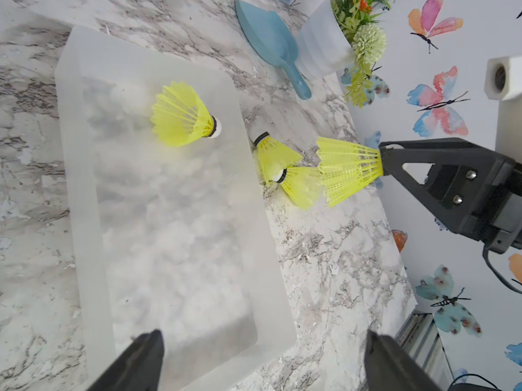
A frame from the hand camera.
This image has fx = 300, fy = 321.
Q1. Using a camera frame where z increases straight out from the lens, is the z value of the blue dustpan near column 262, row 18 larger than that of the neon yellow shuttlecock near column 182, row 119?
A1. Yes

Q2. To make the neon yellow shuttlecock near column 182, row 119 bump the blue dustpan near column 262, row 18 by a sideways shove, should the shove go leftward or rightward, as the camera sees it?
A2. Rightward

Q3. If they were matching objects, which would take up fewer pixels in this wrist-camera shot, the neon yellow shuttlecock near column 182, row 119 or the blue dustpan near column 262, row 18?
A3. The blue dustpan

Q4. Which direction, left or right as seen by the camera, moves the neon yellow shuttlecock near column 182, row 119 horizontally farther from the blue dustpan near column 262, row 18?
A4. Left

Q5. Rejecting the object shown higher in the frame, which of the neon yellow shuttlecock near column 182, row 119 or the blue dustpan near column 262, row 18 would be chosen?
A5. The neon yellow shuttlecock

